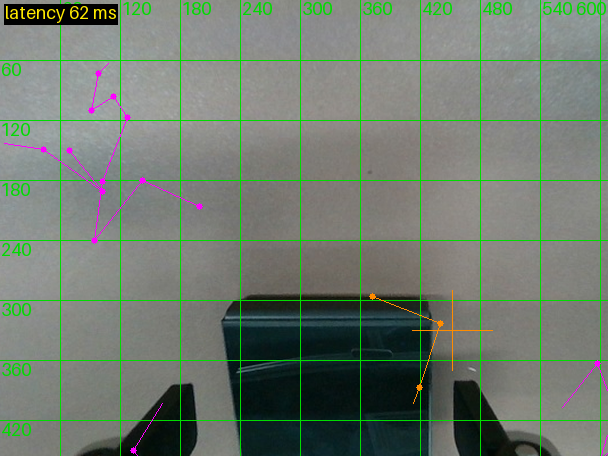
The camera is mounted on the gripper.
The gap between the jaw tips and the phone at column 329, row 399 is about 1cm.
